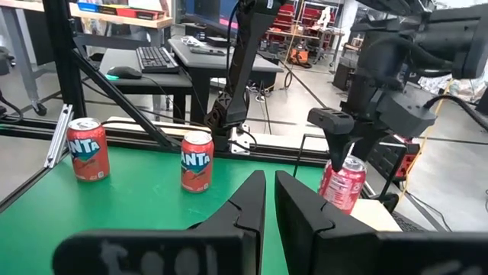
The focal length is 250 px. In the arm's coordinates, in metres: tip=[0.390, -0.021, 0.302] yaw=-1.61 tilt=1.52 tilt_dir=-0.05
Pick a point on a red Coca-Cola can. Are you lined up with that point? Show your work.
Red Coca-Cola can: pixel (343, 182)
Spot straight below the gripper: below the image
Offset right in the image: about 0.164 m
Offset up in the image: about 0.236 m
Image right, in the arm's axes = (cos(yaw), sin(yaw)) = (cos(-1.61), sin(-1.61)) = (-0.039, -0.999)
Image up, in the arm's axes = (-sin(yaw), cos(yaw)) = (0.999, -0.039)
Move = offset right * image right + offset up * image up = 0.164 * (-0.039, -0.999) + 0.236 * (0.999, -0.039) = (0.229, -0.173) m
Target = tip + move = (0.390, -0.021) + (0.229, -0.173) = (0.619, -0.194) m
Distance to move = sqrt(0.229^2 + (-0.173)^2) = 0.287 m
Lined up (within 0.02 m)? 0.287 >= 0.02, so no
